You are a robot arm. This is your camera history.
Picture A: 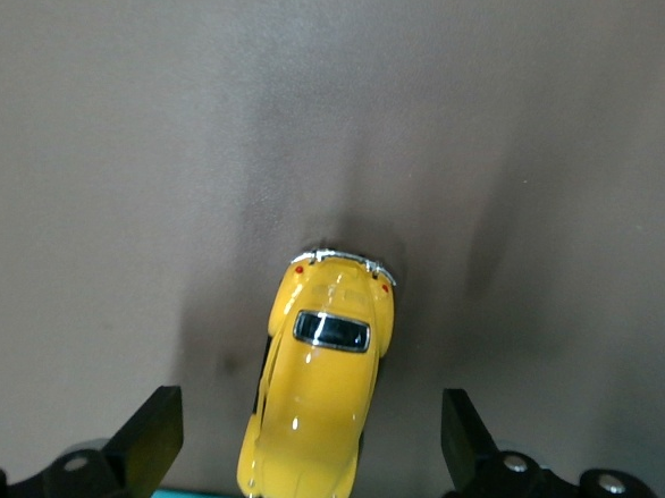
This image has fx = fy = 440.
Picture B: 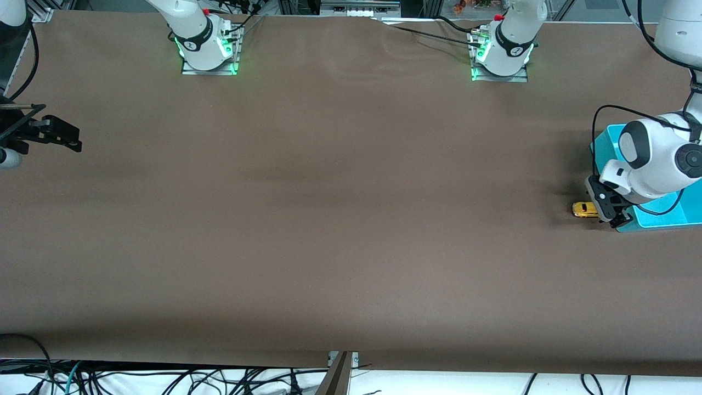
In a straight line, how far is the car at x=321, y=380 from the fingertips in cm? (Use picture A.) 2.9 cm
